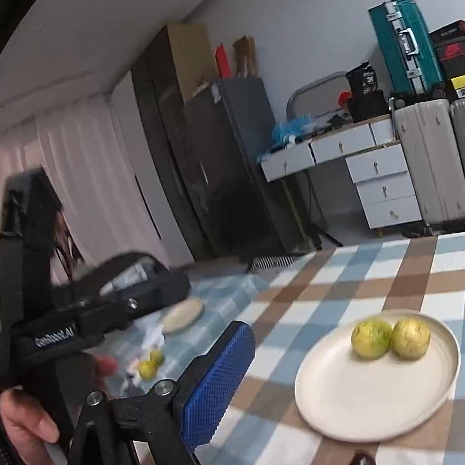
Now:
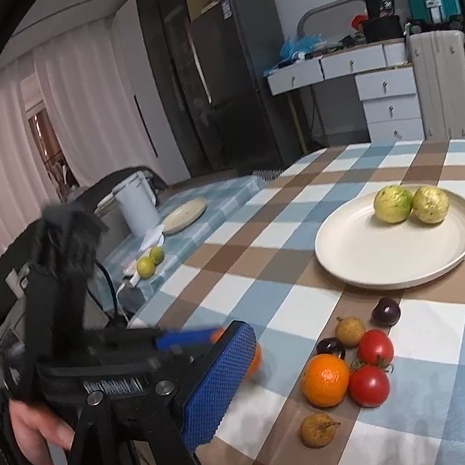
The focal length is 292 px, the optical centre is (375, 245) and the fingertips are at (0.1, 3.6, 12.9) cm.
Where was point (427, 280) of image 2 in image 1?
[403, 432]
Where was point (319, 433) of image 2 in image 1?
out of view
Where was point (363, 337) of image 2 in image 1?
out of view
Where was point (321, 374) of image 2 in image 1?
out of view
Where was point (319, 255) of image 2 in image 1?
[298, 401]
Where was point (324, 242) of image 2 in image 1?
[303, 386]
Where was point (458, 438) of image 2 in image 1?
out of view
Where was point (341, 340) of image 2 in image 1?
out of view
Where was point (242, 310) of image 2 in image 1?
[233, 445]
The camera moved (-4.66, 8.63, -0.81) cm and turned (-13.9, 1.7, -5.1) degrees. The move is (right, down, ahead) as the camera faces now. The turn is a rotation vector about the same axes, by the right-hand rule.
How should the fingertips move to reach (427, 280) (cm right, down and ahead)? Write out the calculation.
In image 1: (403, 432)
Lens distortion: too large to triangulate
Depth by eye ≈ 28.8 cm
Right of the camera = (x - centre x) * depth / focal length = (427 - 375) * 28.8 / 292 = 5.1 cm
Down from the camera = (y - centre y) * depth / focal length = (280 - 245) * 28.8 / 292 = 3.5 cm
From the fingertips = (right, down, depth) - fingertips = (5.1, 3.5, 28.8) - (0.1, 3.6, 12.9) = (5.0, -0.1, 15.9) cm
Between the fingers? no
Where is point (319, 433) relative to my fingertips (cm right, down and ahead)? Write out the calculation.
In image 1: out of view, so can't triangulate
Depth by eye ≈ 17.7 cm
Right of the camera ≈ -4.1 cm
Down from the camera ≈ 13.7 cm
From the fingertips = (right, down, depth) - fingertips = (-4.1, 13.7, 17.7) - (0.1, 3.6, 12.9) = (-4.2, 10.1, 4.8) cm
Between the fingers? no
